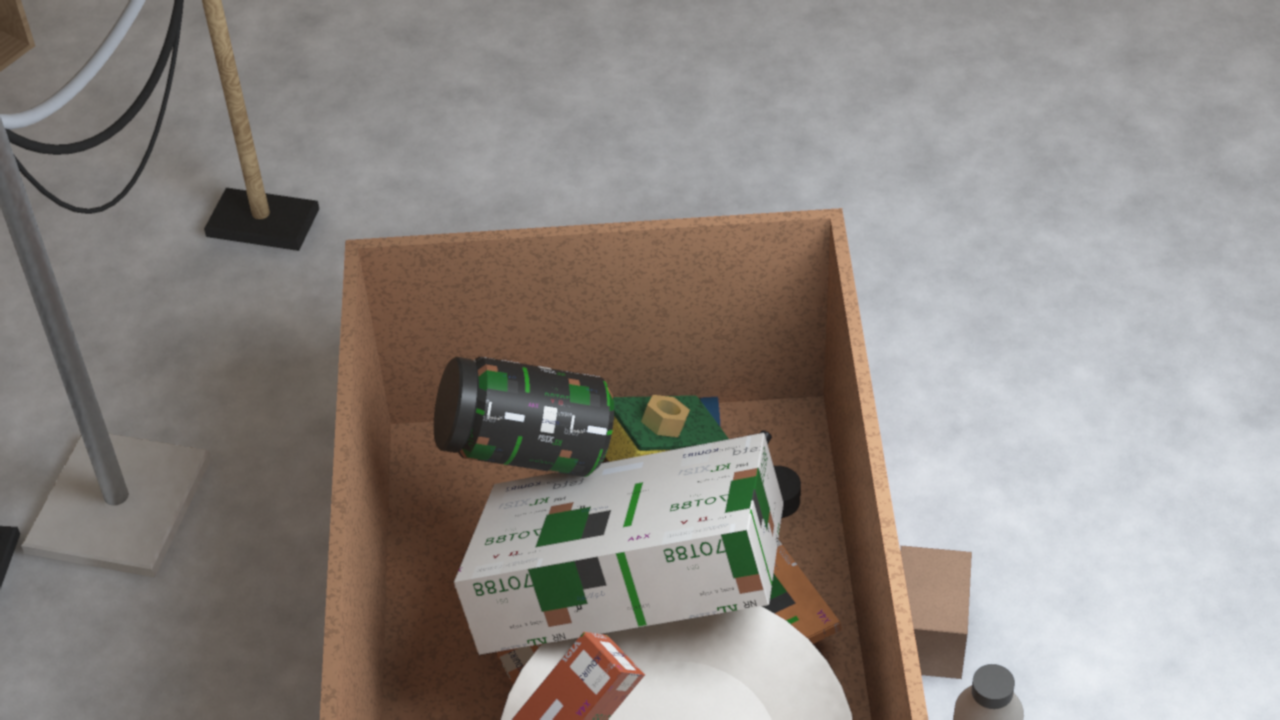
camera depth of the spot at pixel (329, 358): 1.94 metres
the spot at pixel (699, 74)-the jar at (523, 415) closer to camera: The jar at (523, 415)
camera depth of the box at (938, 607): 1.66 metres
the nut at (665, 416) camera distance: 1.72 metres
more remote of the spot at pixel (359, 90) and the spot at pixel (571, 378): The spot at pixel (359, 90)
